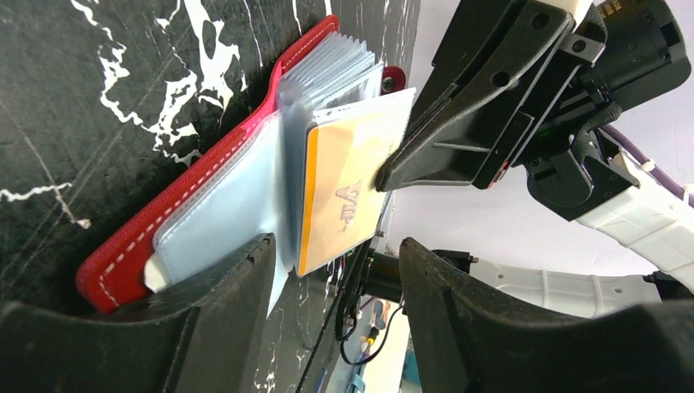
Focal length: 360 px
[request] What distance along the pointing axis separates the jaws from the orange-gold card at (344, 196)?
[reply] 2.2 cm from the fingertips.
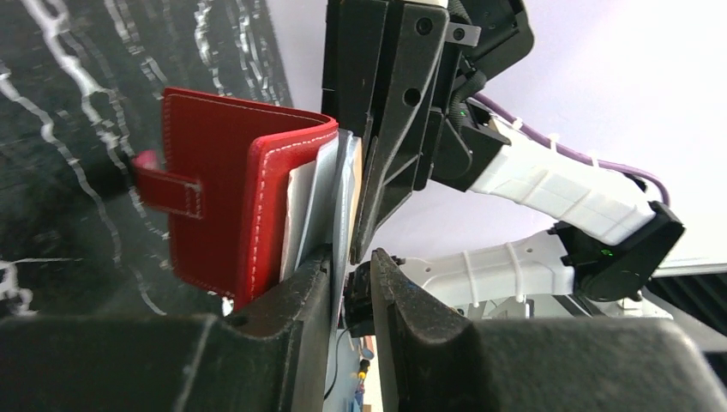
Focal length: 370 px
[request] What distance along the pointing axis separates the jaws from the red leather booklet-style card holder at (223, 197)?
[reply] 3.1 cm from the fingertips.
